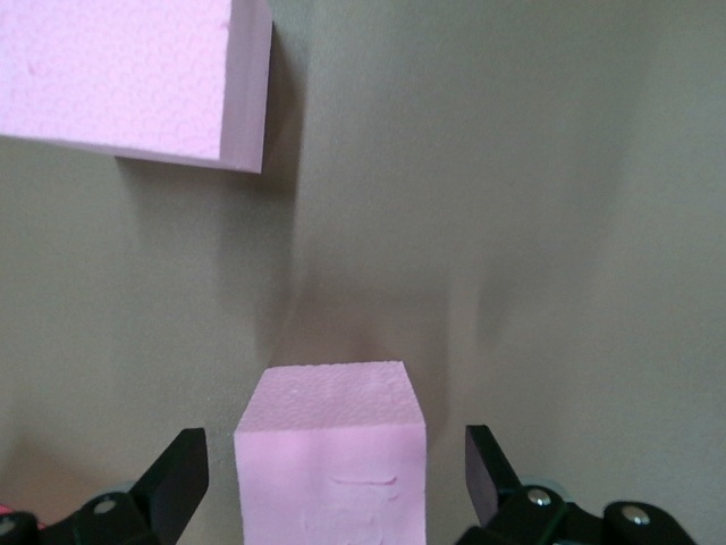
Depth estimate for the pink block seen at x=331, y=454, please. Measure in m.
0.120 metres

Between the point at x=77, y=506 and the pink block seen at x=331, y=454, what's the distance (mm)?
150 millimetres

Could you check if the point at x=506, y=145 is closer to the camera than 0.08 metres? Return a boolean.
false

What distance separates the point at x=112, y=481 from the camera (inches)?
7.6 inches

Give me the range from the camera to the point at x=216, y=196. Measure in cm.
17.1 centimetres

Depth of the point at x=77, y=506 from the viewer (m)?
0.194 metres

